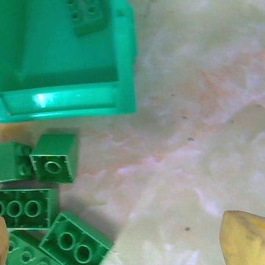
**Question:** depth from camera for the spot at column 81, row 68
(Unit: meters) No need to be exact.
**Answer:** 0.26 m

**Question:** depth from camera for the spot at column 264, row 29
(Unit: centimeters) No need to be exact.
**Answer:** 25 cm

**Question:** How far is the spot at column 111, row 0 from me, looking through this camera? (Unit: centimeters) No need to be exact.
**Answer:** 19 cm

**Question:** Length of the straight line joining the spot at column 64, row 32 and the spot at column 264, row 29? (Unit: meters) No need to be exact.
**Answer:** 0.19 m

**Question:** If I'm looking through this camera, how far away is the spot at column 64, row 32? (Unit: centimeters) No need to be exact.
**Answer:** 27 cm

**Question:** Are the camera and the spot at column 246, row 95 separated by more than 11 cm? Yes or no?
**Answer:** yes

